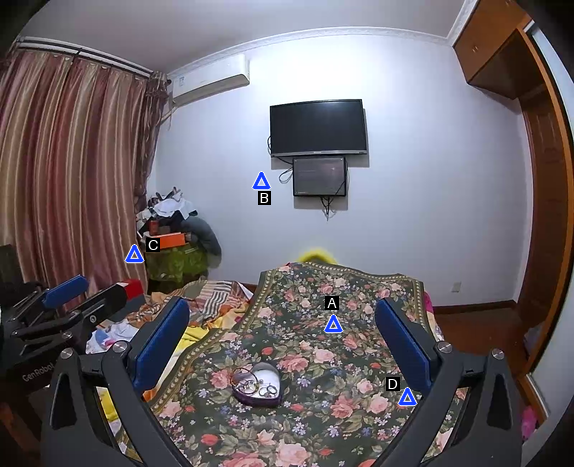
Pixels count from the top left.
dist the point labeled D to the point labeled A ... 0.4m
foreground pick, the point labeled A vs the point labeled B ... The point labeled A
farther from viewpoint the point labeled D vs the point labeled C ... The point labeled C
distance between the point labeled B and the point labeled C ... 1.3m
